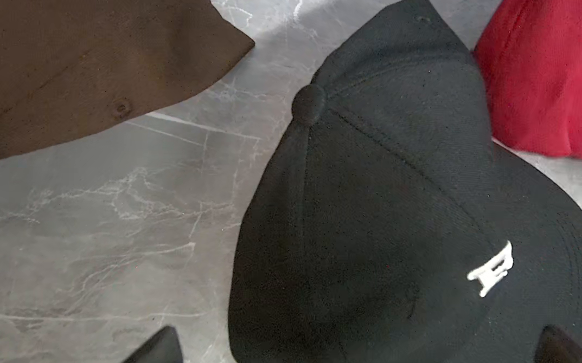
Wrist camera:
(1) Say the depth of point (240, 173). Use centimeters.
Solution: approx. 23.9 centimeters
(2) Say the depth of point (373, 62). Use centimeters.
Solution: approx. 14.7 centimeters
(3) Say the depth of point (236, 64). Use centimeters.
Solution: approx. 25.3 centimeters
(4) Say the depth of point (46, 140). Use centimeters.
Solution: approx. 17.8 centimeters
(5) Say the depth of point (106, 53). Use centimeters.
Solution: approx. 17.9 centimeters
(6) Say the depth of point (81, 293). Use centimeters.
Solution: approx. 23.2 centimeters
